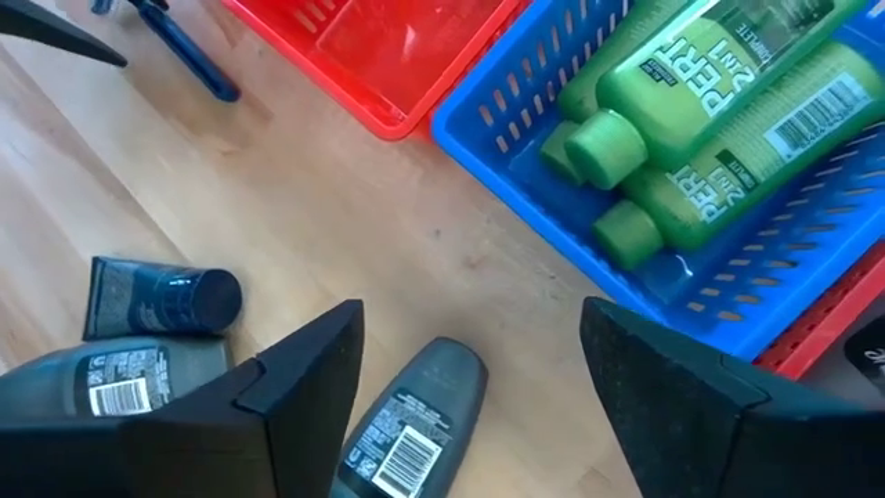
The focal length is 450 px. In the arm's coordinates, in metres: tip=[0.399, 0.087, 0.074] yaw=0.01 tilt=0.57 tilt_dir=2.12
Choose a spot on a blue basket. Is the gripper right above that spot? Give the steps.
Blue basket: at (553, 180)
Spot straight below the gripper: (529, 315)
Offset right in the picture ~ 0.012 m
Offset up in the picture ~ 0.056 m
Picture right, in the arm's axes = (cos(yaw), sin(yaw)) = (cos(0.01), sin(0.01)) = (1.000, 0.010)
Picture up, in the arm's axes = (-sin(yaw), cos(yaw)) = (-0.010, 1.000)
Move = offset right * picture right + offset up * picture up = 0.012 * (1.000, 0.010) + 0.056 * (-0.010, 1.000) = (0.011, 0.056) m
Target = tip + move = (0.399, 0.087) + (0.011, 0.056) = (0.410, 0.143) m
Distance to move = sqrt(0.011**2 + 0.056**2) = 0.057 m
Lined up (within 0.02 m)? 0.057 >= 0.02, so no
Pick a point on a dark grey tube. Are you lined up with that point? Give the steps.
Dark grey tube: at (155, 299)
Spot straight below the gripper: (529, 315)
Offset right in the picture ~ -0.165 m
Offset up in the picture ~ 0.007 m
Picture right, in the arm's axes = (cos(yaw), sin(yaw)) = (cos(0.01), sin(0.01)) = (1.000, 0.010)
Picture up, in the arm's axes = (-sin(yaw), cos(yaw)) = (-0.010, 1.000)
Move = offset right * picture right + offset up * picture up = -0.165 * (1.000, 0.010) + 0.007 * (-0.010, 1.000) = (-0.165, 0.005) m
Target = tip + move = (0.399, 0.087) + (-0.165, 0.005) = (0.234, 0.092) m
Distance to move = sqrt((-0.165)**2 + 0.005**2) = 0.165 m
Lined up (within 0.02 m)? 0.165 >= 0.02, so no
